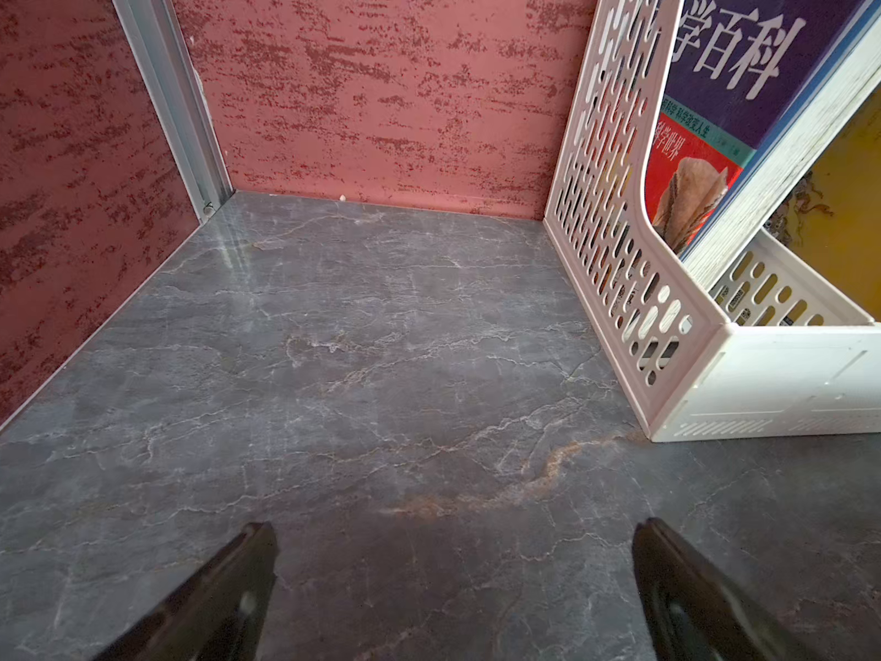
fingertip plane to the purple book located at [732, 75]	7.1 in
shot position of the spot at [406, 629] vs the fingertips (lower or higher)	lower
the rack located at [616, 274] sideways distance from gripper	4.6 in right
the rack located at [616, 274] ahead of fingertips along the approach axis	7.6 in
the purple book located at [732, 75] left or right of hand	right
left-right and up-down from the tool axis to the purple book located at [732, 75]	6.0 in right, 4.4 in up
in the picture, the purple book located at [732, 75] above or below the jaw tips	above
